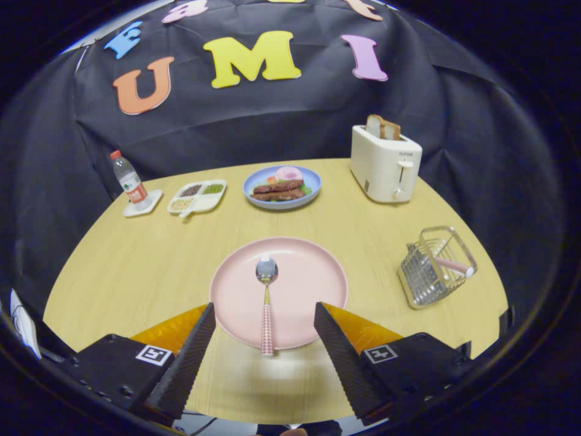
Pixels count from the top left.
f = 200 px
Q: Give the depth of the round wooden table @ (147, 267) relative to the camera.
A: 31.3 cm
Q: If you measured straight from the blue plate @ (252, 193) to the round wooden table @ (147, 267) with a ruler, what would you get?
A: 31.5 cm
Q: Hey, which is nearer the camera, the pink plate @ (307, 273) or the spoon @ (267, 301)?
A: the spoon
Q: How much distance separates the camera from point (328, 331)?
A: 10.8 cm
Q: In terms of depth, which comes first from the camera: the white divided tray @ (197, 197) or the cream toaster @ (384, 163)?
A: the cream toaster
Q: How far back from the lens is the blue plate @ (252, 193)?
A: 47.5 cm
